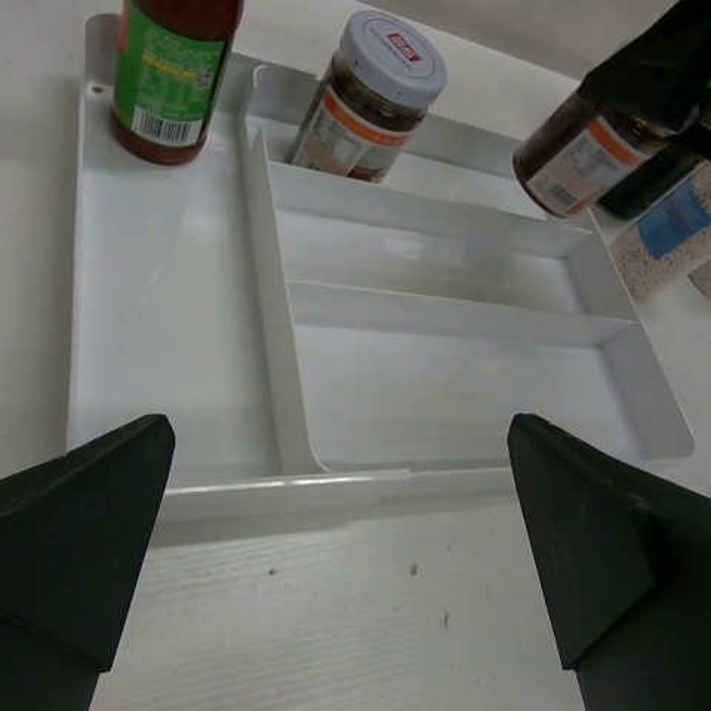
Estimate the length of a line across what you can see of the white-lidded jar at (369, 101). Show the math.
Physical size ~ 5.9 cm
Endpoints: (321, 80), (418, 123)
Apparent size = sqrt((418 - 321)**2 + (123 - 80)**2) = 106 px
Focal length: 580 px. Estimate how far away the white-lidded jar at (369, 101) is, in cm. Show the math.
Distance = focal length * physical size / apparent size = 580 * 5.9 / 106 = 32.3 cm
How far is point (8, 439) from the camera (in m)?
0.230
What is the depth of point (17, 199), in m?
0.282
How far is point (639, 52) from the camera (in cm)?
29.5
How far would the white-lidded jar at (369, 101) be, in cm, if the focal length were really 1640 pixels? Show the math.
Distance = focal length * physical size / apparent size = 1640 * 5.9 / 106 = 91.3 cm
